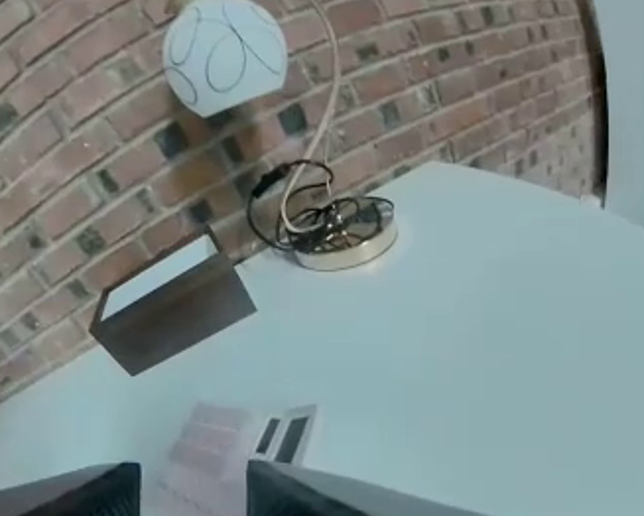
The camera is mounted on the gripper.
<question>Which one is farther, camera-wise: the spot at pixel (345, 178) or the spot at pixel (156, 430)?</question>
<answer>The spot at pixel (345, 178).</answer>
<question>What distance is the spot at pixel (28, 314) from the camera at? No need to be exact.</question>
<answer>0.33 metres.</answer>
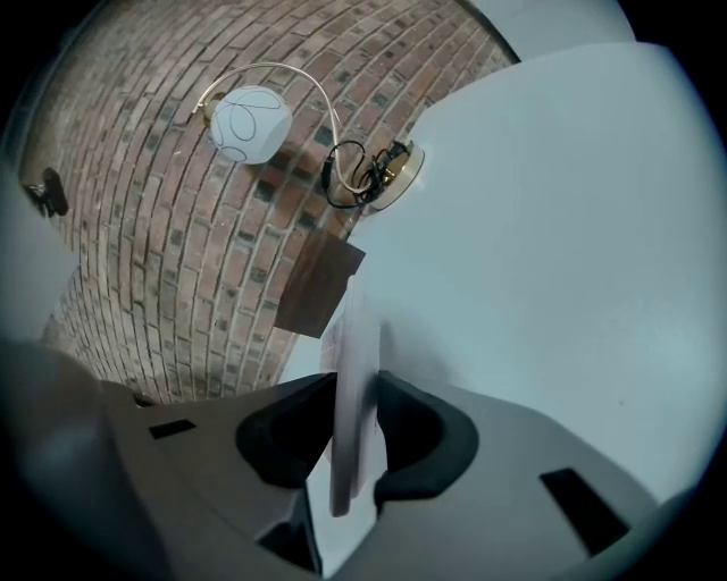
<question>Which one is farther, camera-wise: the spot at pixel (302, 146) or the spot at pixel (460, 143)?</question>
<answer>The spot at pixel (302, 146).</answer>
<question>What distance is the spot at pixel (454, 160) from the camera at? No need to be exact.</question>
<answer>0.18 metres.</answer>
